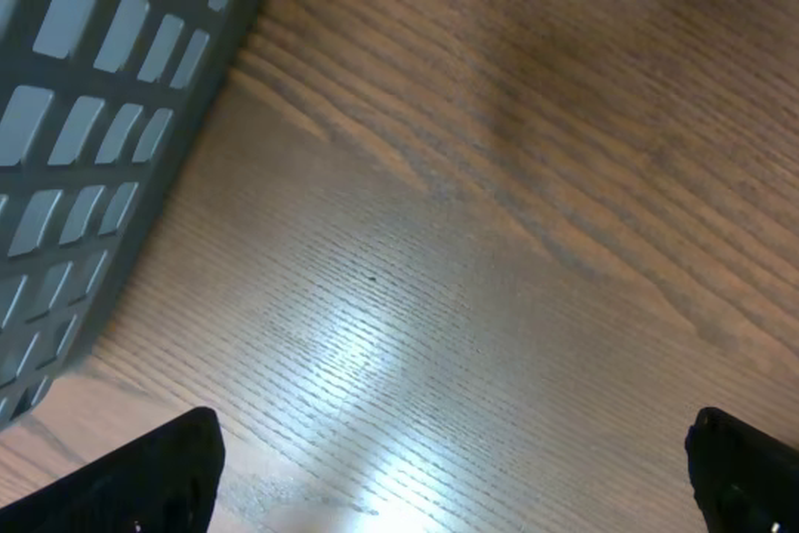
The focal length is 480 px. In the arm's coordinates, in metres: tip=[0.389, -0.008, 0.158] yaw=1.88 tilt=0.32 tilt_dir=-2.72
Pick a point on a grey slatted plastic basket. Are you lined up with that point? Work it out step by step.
Grey slatted plastic basket: at (99, 71)
Spot straight below the gripper: (459, 287)
Offset right in the image ~ -0.115 m
Offset up in the image ~ 0.086 m
Image right, in the arm's axes = (cos(yaw), sin(yaw)) = (cos(1.88), sin(1.88)) = (-0.304, 0.953)
Image up, in the arm's axes = (-sin(yaw), cos(yaw)) = (-0.953, -0.304)
Move = offset right * image right + offset up * image up = -0.115 * (-0.304, 0.953) + 0.086 * (-0.953, -0.304) = (-0.047, -0.136) m
Goal = tip + move = (0.389, -0.008) + (-0.047, -0.136) = (0.342, -0.144) m
Length of the move = sqrt((-0.047)**2 + (-0.136)**2) = 0.144 m
Lined up (within 0.02 m)? 0.144 >= 0.02, so no
